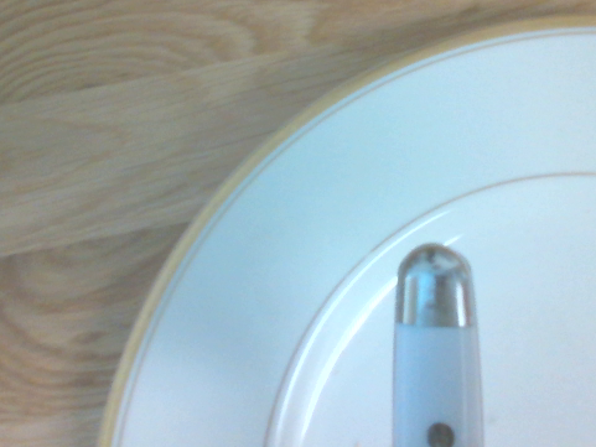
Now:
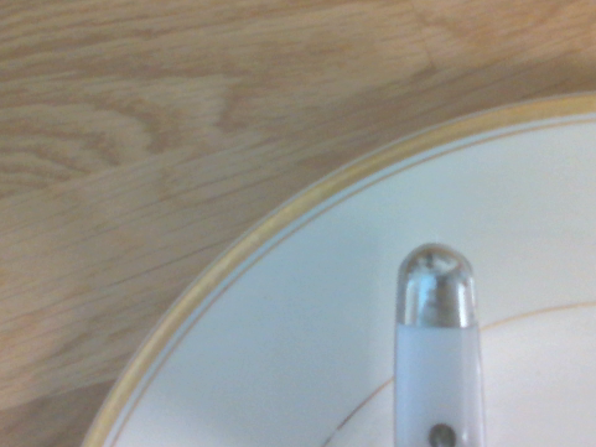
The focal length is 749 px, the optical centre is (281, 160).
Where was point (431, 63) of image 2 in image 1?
[477, 5]
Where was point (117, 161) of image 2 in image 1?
[229, 56]
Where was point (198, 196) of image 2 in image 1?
[287, 86]
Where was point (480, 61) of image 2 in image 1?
[514, 6]
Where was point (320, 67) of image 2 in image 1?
[391, 1]
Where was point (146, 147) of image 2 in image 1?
[253, 48]
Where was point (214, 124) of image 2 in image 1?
[306, 35]
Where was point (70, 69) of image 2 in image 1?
out of view
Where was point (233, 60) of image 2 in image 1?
out of view
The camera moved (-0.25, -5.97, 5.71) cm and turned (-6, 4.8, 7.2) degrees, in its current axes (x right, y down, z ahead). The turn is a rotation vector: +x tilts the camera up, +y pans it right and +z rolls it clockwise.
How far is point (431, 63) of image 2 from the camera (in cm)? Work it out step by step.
In image 1: (477, 5)
Lens distortion: small
Corrected for the turn = (477, 5) rotated by (6, -4.8, -7.2) degrees = (390, -95)
Disparity in y = -95 − 63 = -158 px
Pixels from centre = -95 − 160 = -255 px
Depth = (focal length × move down − pixels from centre × move ahead) / disparity = (749 × (-5.97) − (-255) × 5.71) / (-158) = (-4471.53 − (-1456.05)) / (-158) = -3015.48 / (-158) = 19.1 cm
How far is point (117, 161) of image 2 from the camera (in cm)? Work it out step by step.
In image 1: (229, 56)
Lens distortion: small
Corrected for the turn = (229, 56) rotated by (6, -4.8, -7.2) degrees = (146, -15)
Disparity in y = -15 − 161 = -176 px
Pixels from centre = -15 − 160 = -175 px
Depth = (focal length × move down − pixels from centre × move ahead) / disparity = (749 × (-5.97) − (-175) × 5.71) / (-176) = (-4471.53 − (-999.25)) / (-176) = -3472.28 / (-176) = 19.7 cm
